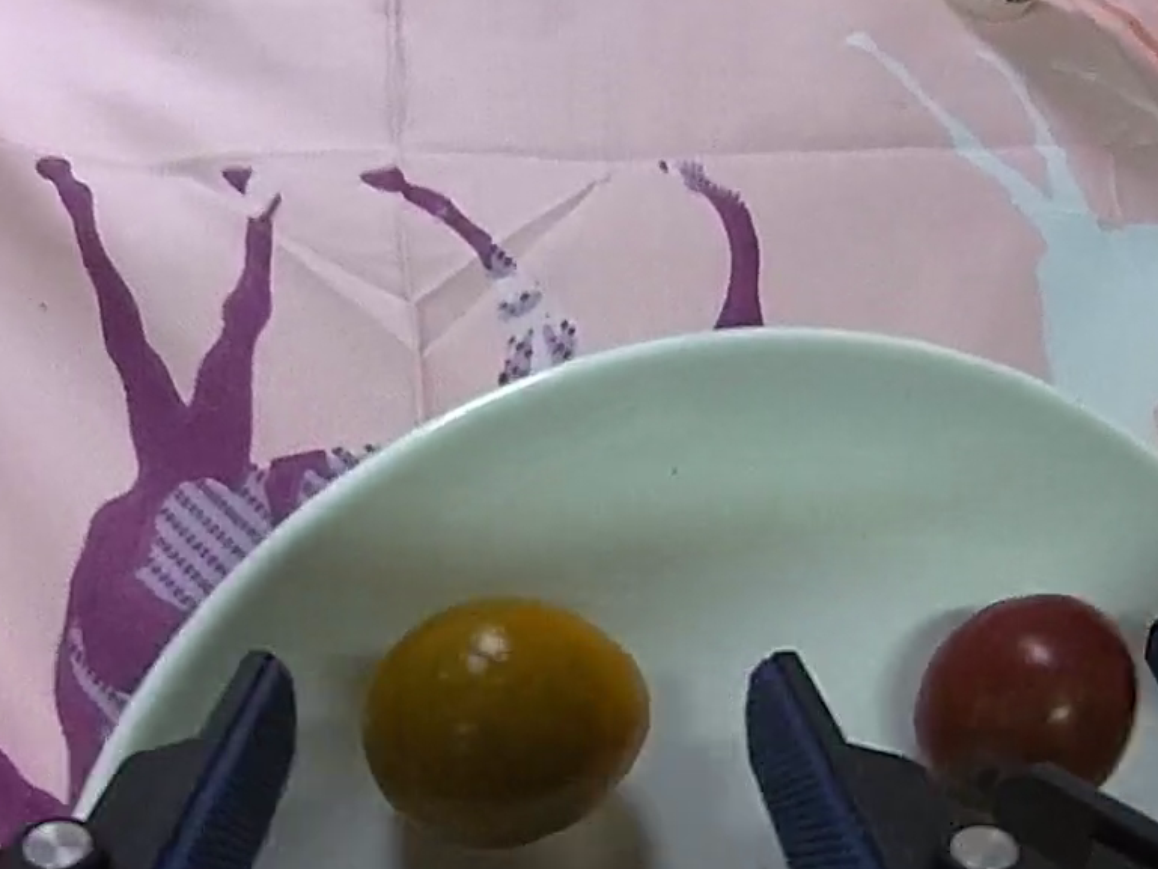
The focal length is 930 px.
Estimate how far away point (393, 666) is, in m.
0.131
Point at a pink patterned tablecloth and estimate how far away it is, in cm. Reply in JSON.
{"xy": [395, 76], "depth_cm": 23.9}
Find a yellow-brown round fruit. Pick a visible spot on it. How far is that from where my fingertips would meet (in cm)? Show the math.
Where the fingertips would meet: pixel (514, 670), depth ≈ 13.1 cm
Yellow-brown round fruit: pixel (506, 740), depth ≈ 12.1 cm
Forward = object depth - fingertip depth = 12.1 - 13.1 = -1.0 cm
Right of the fingertips ≈ -0.1 cm
Down from the fingertips ≈ 0.8 cm
Distance = √(forward² + right² + down²) = √((-1.0)² + (-0.1)² + 0.8²) = 1.3 cm
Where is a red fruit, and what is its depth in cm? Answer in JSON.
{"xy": [1026, 710], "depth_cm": 13.6}
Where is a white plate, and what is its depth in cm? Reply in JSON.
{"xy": [756, 405], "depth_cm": 16.2}
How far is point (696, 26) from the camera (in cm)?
25.5
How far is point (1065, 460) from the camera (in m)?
0.162
